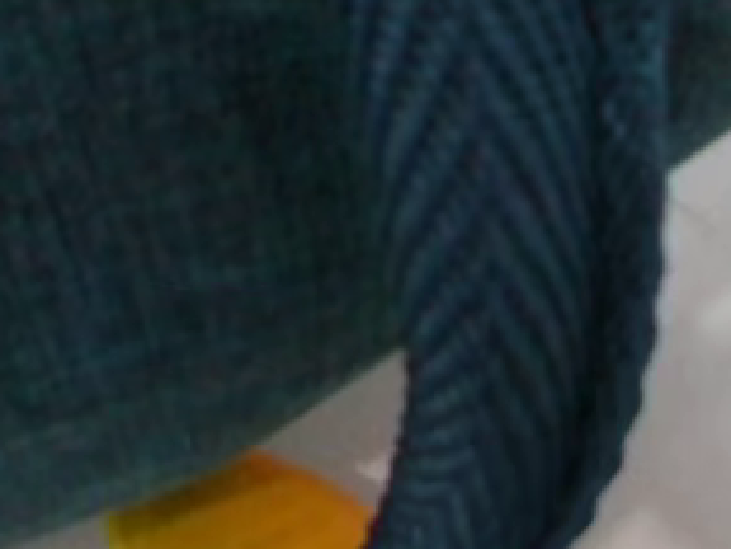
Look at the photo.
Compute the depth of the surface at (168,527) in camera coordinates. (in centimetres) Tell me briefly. Looks like 22.1cm.
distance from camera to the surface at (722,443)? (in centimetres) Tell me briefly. 23.8cm.
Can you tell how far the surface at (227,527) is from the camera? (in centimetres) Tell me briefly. Around 22.0cm.
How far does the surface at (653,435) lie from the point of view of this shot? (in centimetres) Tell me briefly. Estimated at 23.9cm.
